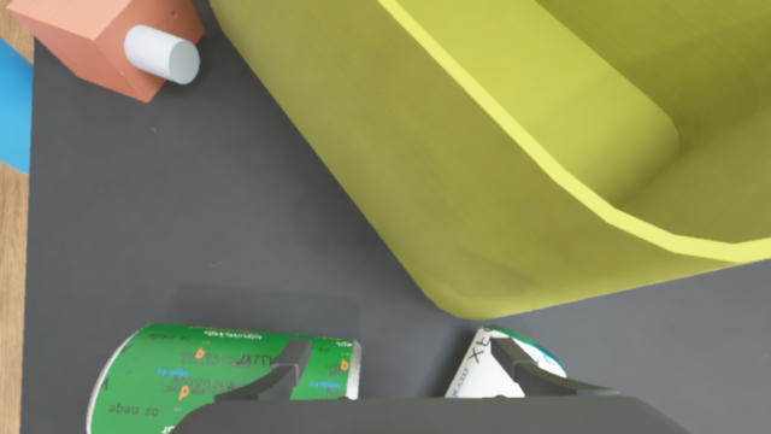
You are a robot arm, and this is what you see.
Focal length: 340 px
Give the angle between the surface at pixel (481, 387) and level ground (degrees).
approx. 43 degrees

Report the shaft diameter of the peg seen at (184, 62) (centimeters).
approx. 3.2 cm

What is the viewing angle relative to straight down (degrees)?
approx. 21 degrees

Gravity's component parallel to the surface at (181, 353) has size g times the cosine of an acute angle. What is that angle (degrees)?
approx. 54 degrees

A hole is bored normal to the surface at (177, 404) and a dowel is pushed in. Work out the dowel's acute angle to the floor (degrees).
approx. 88 degrees

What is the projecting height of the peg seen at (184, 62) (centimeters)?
approx. 3.6 cm

